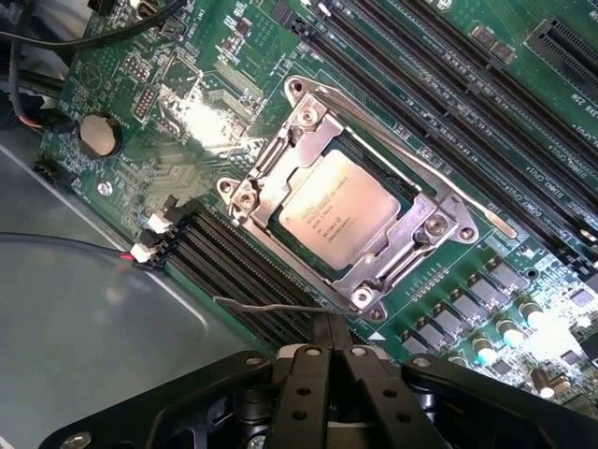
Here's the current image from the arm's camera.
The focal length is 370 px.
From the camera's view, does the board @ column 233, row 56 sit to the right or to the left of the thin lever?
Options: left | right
left
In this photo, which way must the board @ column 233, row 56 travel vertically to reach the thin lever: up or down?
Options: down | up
down
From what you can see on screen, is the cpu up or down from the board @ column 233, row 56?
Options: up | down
down
